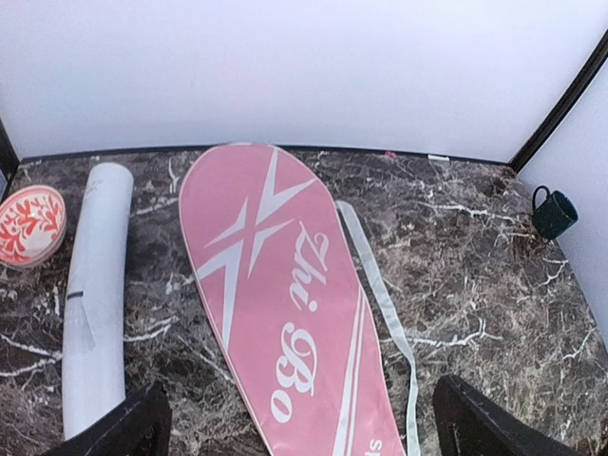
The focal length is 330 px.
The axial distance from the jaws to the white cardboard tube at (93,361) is 10.8 cm.
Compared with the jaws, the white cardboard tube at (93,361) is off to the left.
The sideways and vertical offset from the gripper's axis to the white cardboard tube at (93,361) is 18.8 cm left and 12.1 cm down.
